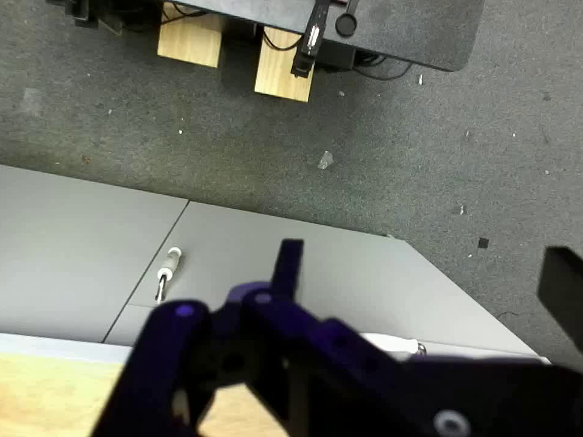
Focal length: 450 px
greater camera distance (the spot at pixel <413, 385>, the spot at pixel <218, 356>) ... spot at pixel <218, 356>
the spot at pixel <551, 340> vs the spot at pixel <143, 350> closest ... spot at pixel <143, 350>
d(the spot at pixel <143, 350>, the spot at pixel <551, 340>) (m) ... 1.486
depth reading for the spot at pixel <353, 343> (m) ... 0.094
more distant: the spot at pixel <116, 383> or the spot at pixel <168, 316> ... spot at pixel <168, 316>
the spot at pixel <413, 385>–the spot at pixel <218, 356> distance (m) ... 0.054
